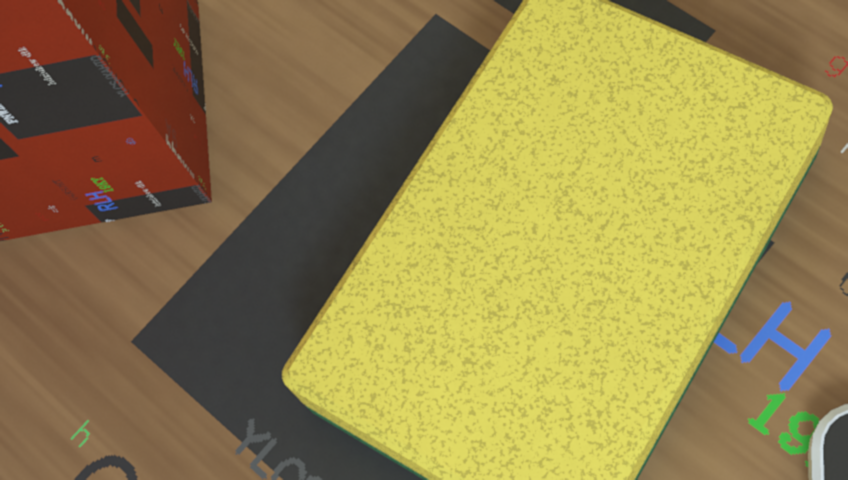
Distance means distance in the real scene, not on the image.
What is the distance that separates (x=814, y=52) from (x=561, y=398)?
11.0 centimetres

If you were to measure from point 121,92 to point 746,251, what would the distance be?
0.131 meters

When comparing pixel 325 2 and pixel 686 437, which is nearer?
pixel 686 437

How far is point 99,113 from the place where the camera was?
0.256 meters

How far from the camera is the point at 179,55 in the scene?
295mm

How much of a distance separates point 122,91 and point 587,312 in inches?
4.09

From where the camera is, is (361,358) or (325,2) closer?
(361,358)

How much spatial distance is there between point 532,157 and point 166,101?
0.083 metres

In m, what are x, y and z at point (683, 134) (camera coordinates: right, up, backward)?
(0.055, 0.022, -0.263)

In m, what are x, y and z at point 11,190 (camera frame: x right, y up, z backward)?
(-0.094, 0.011, -0.282)

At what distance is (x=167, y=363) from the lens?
0.943 ft

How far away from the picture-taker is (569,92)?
270 millimetres

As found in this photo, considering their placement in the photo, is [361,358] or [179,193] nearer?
[361,358]

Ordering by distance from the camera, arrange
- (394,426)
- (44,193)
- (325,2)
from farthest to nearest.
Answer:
(325,2), (44,193), (394,426)

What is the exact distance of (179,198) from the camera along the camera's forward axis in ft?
0.972

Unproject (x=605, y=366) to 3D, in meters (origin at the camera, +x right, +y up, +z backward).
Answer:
(0.036, -0.025, -0.246)

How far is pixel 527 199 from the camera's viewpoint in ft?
0.861

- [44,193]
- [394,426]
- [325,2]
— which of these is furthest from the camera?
[325,2]

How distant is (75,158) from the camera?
27.2cm

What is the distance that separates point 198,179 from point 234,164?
15mm

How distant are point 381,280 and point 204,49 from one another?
3.72 inches

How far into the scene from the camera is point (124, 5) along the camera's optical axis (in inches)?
10.15

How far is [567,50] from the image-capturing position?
274 mm
